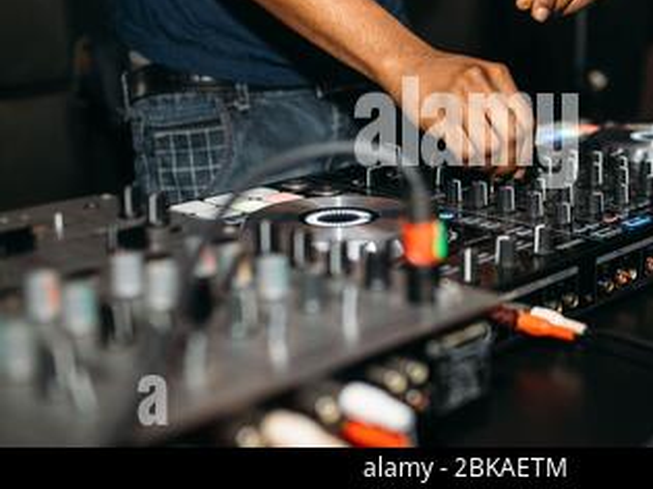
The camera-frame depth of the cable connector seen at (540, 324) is 132 cm.
